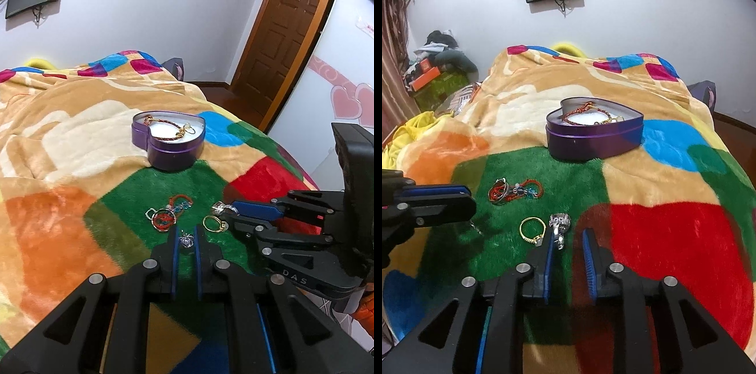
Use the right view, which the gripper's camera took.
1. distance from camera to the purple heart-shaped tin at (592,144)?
150 mm
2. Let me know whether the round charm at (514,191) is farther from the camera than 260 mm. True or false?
false
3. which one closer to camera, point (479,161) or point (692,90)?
point (479,161)
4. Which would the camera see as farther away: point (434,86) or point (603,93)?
point (434,86)
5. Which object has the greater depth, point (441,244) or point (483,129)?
point (483,129)
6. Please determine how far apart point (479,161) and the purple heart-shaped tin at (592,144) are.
124 mm
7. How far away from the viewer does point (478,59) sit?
1193 mm
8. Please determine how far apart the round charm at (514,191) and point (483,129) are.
147 mm
